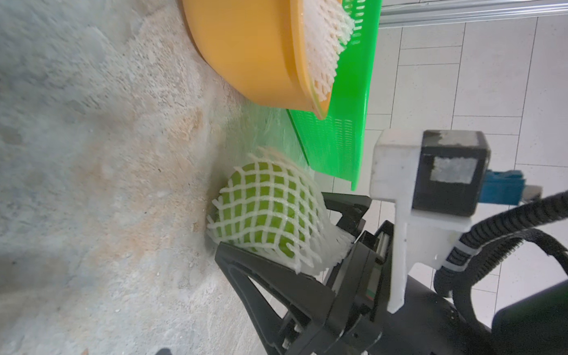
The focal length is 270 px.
How long would a straight line from pixel <198, 326> to pixel <5, 64> be, in cm? About 16.9 centimetres
hey which is further back, pixel <198, 326> or pixel <527, 24> Pixel <527, 24>
Please report the distance between the lens and pixel <166, 276>. Give it in cm. About 14.1 centimetres
What is the depth value of pixel <360, 52>, in cm? About 27.2 centimetres
